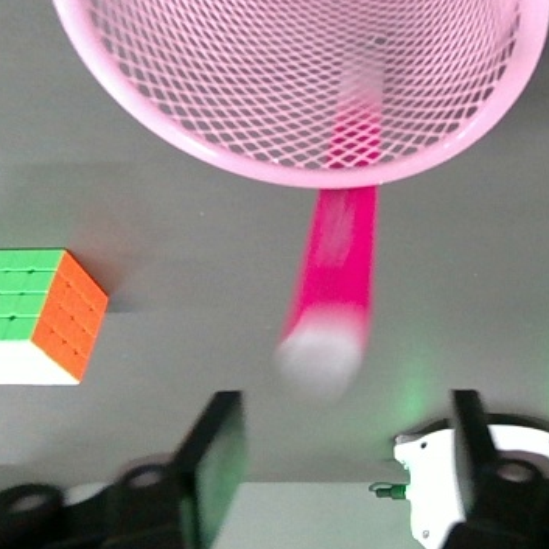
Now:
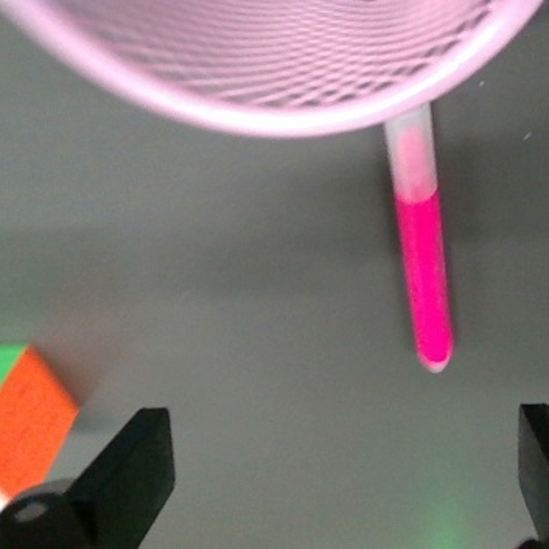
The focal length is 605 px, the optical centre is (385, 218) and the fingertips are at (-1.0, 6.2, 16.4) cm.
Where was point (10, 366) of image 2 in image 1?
[53, 268]
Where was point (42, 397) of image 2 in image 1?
[81, 291]
